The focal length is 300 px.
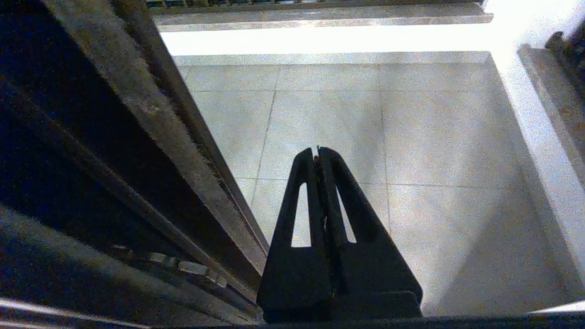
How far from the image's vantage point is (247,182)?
1.600 meters

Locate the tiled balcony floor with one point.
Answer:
(411, 136)

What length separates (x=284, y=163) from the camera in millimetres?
1614

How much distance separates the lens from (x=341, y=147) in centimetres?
160.5

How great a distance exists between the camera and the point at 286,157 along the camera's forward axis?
5.360 feet
